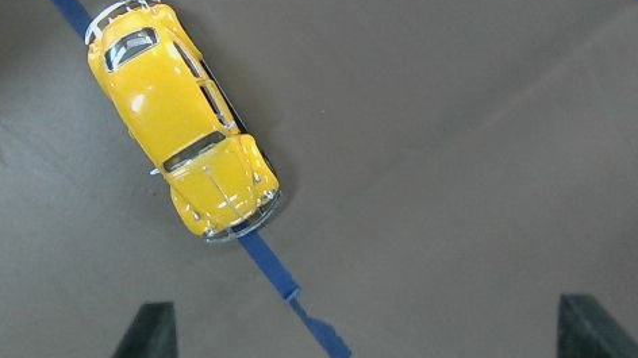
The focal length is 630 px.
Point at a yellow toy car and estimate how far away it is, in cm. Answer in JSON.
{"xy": [146, 64], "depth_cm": 27.8}
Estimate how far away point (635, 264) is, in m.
0.32
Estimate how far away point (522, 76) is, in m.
0.33
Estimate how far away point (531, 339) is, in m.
0.32
